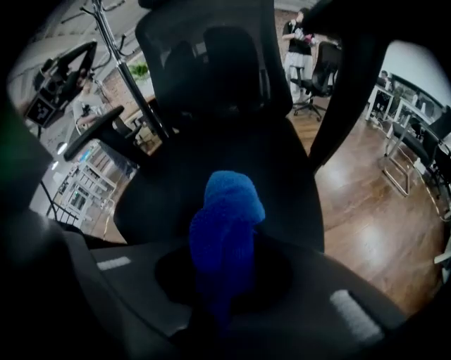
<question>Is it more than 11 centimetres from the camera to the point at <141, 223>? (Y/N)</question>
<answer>Y.</answer>
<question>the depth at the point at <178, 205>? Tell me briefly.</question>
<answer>Around 21.0 centimetres.</answer>
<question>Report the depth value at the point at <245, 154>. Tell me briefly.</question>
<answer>Maybe 25.1 centimetres.</answer>
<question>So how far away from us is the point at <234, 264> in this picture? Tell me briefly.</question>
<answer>Maybe 6.0 centimetres.</answer>
